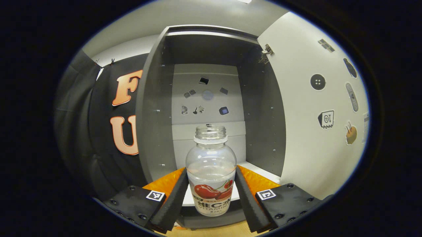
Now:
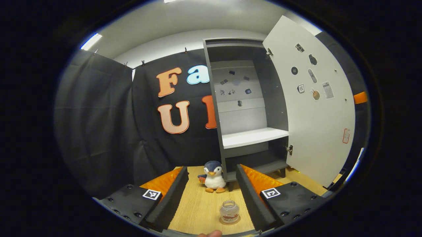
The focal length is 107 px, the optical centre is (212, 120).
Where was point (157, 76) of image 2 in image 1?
[118, 79]
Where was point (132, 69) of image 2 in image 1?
[101, 68]
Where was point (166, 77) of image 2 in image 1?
[126, 81]
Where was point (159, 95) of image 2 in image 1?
[113, 103]
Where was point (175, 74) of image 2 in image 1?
[137, 78]
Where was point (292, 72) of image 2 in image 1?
[313, 85]
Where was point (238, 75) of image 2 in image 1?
[212, 85]
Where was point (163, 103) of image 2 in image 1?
[115, 114]
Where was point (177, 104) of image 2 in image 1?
[129, 119]
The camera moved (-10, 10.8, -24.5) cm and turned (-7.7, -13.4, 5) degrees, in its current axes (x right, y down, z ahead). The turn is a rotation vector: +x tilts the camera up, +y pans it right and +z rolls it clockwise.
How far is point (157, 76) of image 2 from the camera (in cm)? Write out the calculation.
Match in image 1: (118, 79)
Lens distortion: too large to triangulate
Depth ~ 93.3 cm
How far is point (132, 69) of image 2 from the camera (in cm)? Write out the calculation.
Match in image 1: (101, 68)
Lens distortion: too large to triangulate
Depth ~ 89.5 cm
